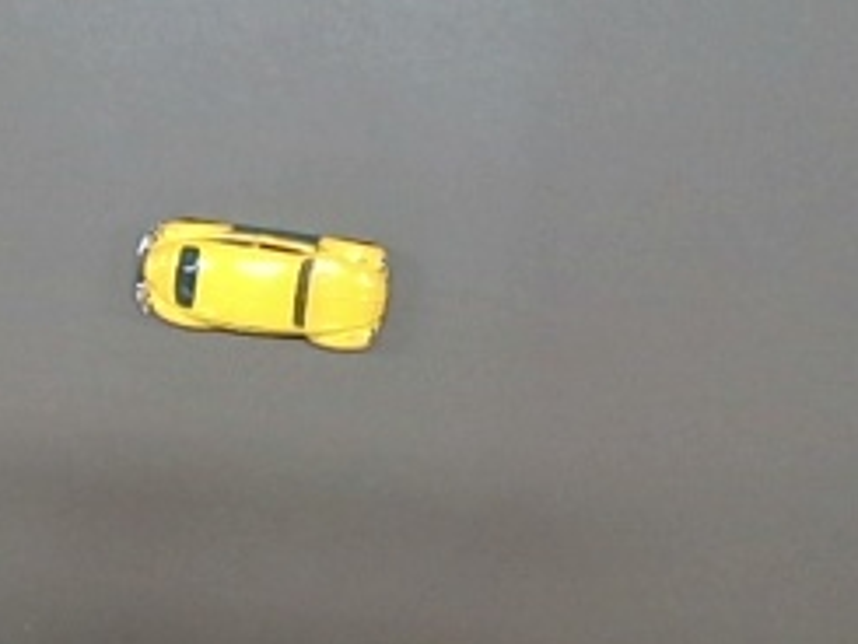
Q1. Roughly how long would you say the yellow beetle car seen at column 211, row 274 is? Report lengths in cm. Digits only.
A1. 11

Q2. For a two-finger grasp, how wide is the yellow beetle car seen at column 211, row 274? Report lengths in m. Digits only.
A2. 0.05

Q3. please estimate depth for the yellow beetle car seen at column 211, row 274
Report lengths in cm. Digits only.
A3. 58

